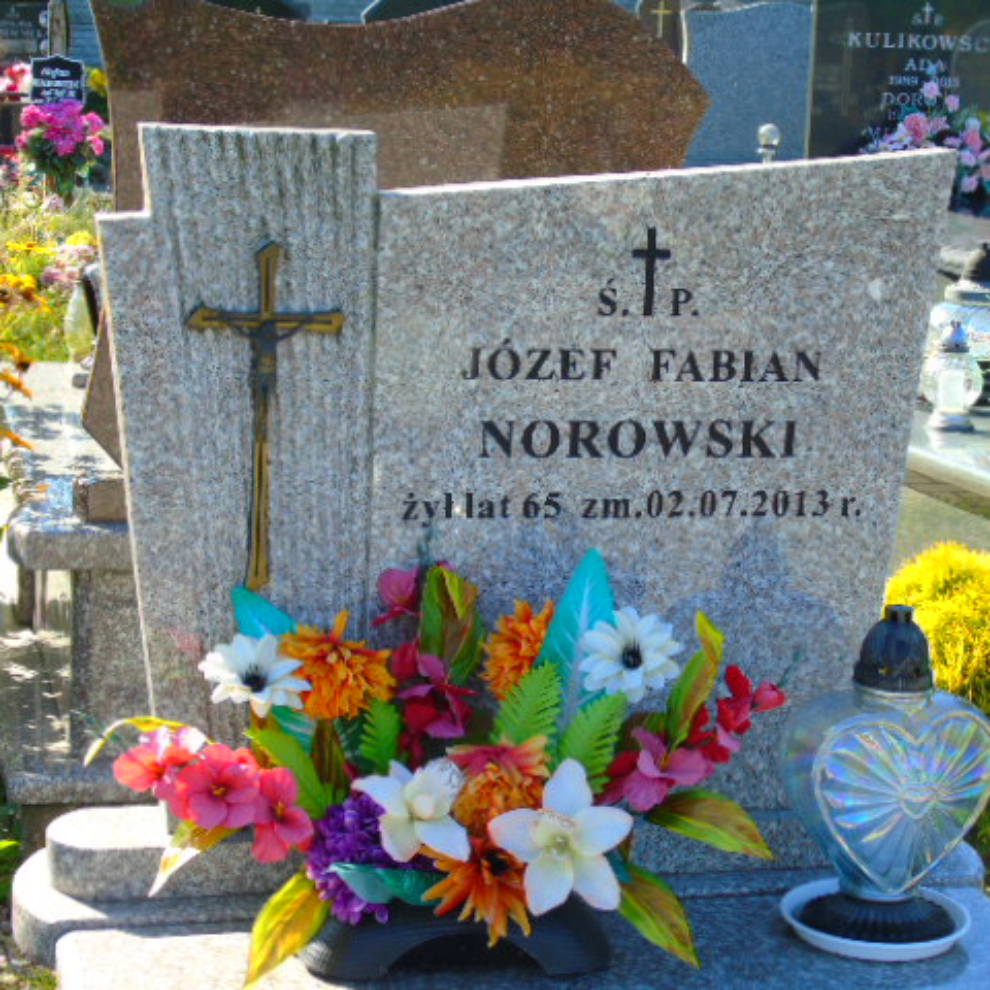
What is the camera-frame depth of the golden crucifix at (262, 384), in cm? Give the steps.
Edge pixels: (331, 309), (249, 589)
Actual span across the view ≈ 27.7 cm
Apparent span = √((331 − 249)² + (589 − 309)²) = 292 px
Focal length ≈ 2360 px
Distance from the camera = focal length × actual span ÷ apparent span = 2360 × 27.7 ÷ 292 = 223.9 cm
